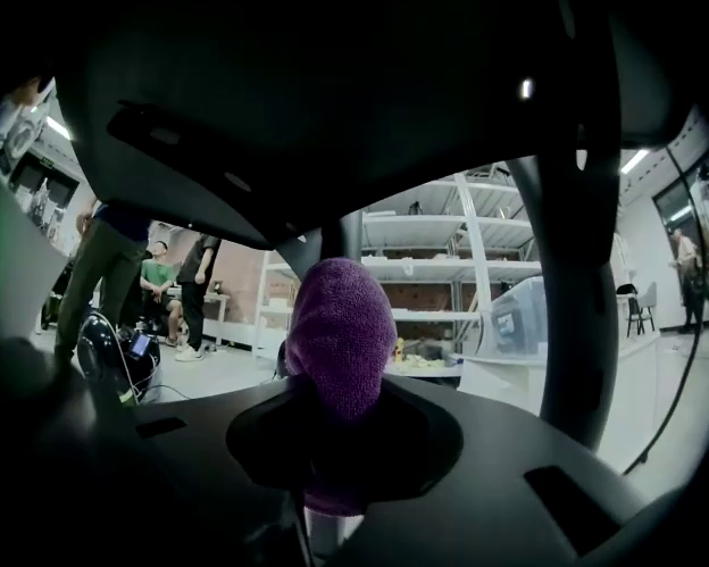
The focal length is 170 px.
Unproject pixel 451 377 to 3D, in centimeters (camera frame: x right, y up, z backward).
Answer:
(91.7, -88.0, -136.9)

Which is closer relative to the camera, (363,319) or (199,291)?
(363,319)

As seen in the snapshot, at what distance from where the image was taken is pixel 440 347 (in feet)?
5.25

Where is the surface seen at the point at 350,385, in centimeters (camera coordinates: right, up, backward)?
(-0.2, -4.8, -7.4)

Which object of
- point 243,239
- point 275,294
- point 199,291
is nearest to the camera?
point 243,239

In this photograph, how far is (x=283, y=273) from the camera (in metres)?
1.81

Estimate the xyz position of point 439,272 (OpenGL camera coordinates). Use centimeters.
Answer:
(78.4, 10.7, -150.3)

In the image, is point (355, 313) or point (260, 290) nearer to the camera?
point (355, 313)

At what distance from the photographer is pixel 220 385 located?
0.87 m

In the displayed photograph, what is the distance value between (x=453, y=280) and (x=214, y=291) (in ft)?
11.41

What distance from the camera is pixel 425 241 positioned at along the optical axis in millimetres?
1869

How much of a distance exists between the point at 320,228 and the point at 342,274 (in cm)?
11.1

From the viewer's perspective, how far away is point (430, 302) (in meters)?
1.87

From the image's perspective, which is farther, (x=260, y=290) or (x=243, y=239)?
(x=260, y=290)

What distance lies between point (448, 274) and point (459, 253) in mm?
524

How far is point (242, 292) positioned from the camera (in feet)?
7.91

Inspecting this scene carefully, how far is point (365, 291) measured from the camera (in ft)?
0.33

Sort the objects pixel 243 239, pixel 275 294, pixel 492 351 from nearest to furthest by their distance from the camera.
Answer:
pixel 243 239, pixel 492 351, pixel 275 294

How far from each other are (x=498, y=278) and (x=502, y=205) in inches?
34.90

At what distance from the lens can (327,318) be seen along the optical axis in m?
0.09

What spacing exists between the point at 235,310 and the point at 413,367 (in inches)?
102.41

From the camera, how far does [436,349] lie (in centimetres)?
155.6

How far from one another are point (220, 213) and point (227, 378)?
1428 mm
